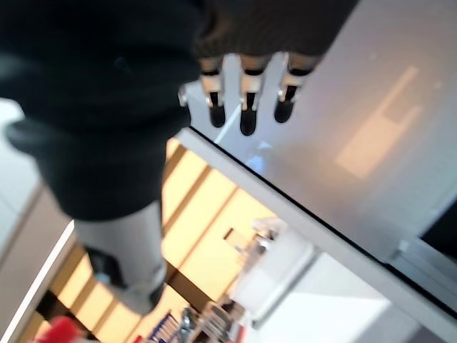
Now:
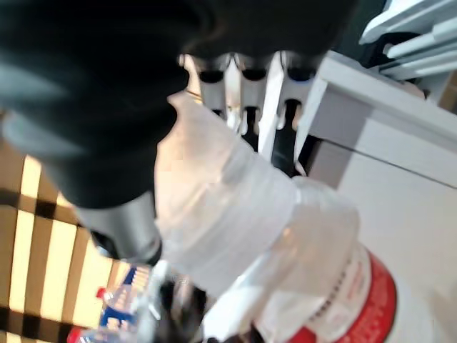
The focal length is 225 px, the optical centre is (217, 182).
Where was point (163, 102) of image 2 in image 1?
on the gripper
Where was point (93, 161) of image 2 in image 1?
on the gripper
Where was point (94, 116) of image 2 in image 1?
on the gripper
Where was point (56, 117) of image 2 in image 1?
on the gripper
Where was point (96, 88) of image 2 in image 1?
on the gripper
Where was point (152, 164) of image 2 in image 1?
on the gripper
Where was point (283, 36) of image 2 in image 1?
on the gripper
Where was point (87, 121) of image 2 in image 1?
on the gripper
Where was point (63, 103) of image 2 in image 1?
on the gripper
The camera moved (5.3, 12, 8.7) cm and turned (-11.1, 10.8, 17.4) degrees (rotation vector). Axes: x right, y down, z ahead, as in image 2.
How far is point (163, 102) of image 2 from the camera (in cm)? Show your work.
Same point in image 1: it moves with the camera, so can't triangulate
Estimated depth ~ 5.5 cm
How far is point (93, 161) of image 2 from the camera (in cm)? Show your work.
Same point in image 1: it moves with the camera, so can't triangulate
Estimated depth ~ 5.1 cm
